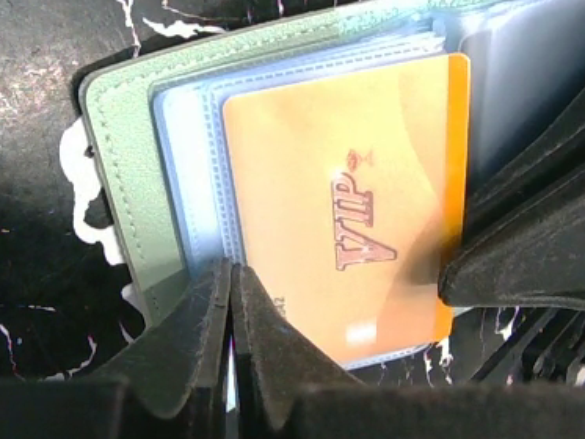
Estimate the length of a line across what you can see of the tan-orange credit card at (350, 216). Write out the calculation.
Physical size ≈ 5.4 cm
Edges: (242, 234), (463, 198)
Apparent size = sqrt((463 - 242)^2 + (234 - 198)^2) = 224 px
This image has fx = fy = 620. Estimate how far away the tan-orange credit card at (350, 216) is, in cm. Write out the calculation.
Distance = focal length * physical size / apparent size = 620 * 5.4 / 224 = 14.9 cm
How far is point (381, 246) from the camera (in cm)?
15.2
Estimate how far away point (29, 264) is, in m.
0.12
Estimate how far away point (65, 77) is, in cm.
11.5
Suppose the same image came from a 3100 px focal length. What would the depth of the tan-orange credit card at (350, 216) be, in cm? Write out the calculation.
Distance = focal length * physical size / apparent size = 3100 * 5.4 / 224 = 74.7 cm
